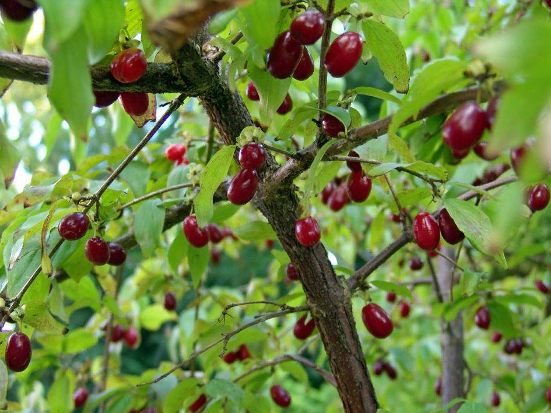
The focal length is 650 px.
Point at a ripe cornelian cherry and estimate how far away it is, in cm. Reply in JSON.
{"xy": [464, 127], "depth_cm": 21.5}
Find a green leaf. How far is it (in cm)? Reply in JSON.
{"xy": [212, 183], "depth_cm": 30.0}
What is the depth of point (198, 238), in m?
0.372
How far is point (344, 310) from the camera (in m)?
0.354
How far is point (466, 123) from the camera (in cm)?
21.5
